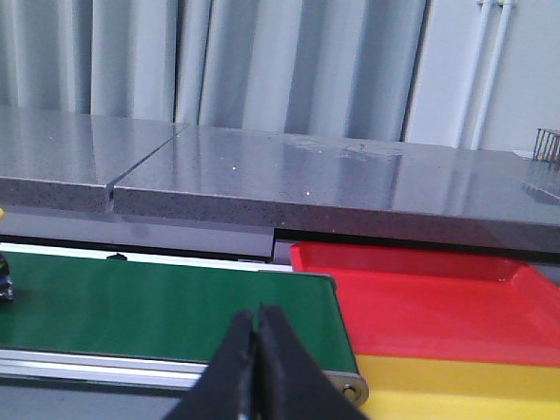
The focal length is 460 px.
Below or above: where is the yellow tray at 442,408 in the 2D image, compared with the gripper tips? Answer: Below.
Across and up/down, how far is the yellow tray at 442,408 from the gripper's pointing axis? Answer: Right by 15.9 cm, down by 22.0 cm.
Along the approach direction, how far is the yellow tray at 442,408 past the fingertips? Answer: About 21.6 cm.
